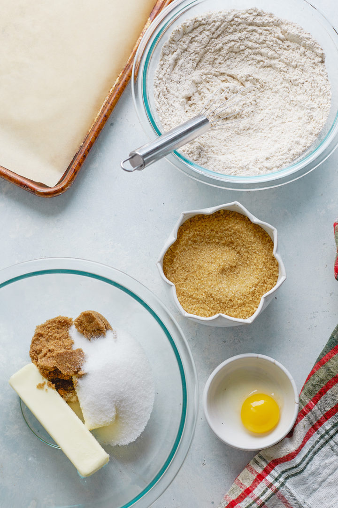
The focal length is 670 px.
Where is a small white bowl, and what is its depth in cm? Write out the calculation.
Position in the image: (220, 316)
Opposite edges: (211, 208), (236, 325)
Apparent span = sqrt((236 - 211)^2 + (325 - 208)^2) = 120 px
Real span ≈ 11.3 cm
Depth = focal length * real span / apparent span = 670 * 11.3 / 120 = 63.1 cm
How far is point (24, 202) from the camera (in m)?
0.689
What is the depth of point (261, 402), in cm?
65.7
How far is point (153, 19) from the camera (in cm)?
67.1
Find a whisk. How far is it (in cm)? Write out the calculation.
Position in the image: (191, 128)
Opposite edges: (124, 169), (256, 88)
Apparent span = sqrt((256 - 124)^2 + (169 - 88)^2) = 155 px
Real span ≈ 14.1 cm
Depth = focal length * real span / apparent span = 670 * 14.1 / 155 = 60.9 cm
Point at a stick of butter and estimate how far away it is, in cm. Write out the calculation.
Position in the image: (58, 421)
Opposite edges: (18, 370), (98, 469)
Apparent span = sqrt((98 - 18)^2 + (469 - 370)^2) = 127 px
Real span ≈ 11.4 cm
Depth = focal length * real span / apparent span = 670 * 11.4 / 127 = 60.1 cm
